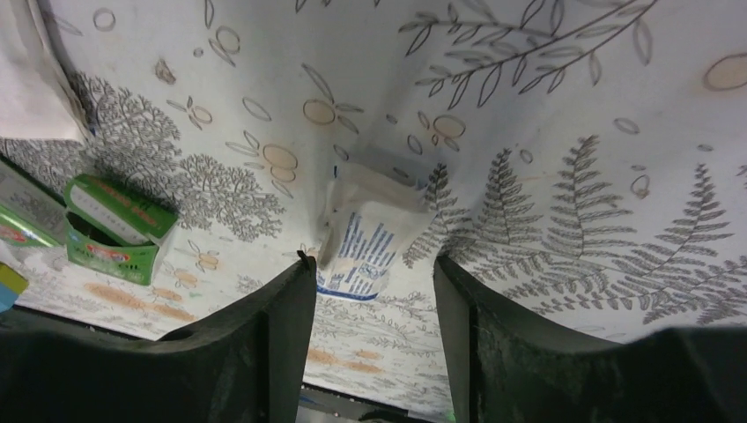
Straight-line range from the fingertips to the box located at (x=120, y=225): 0.095m.
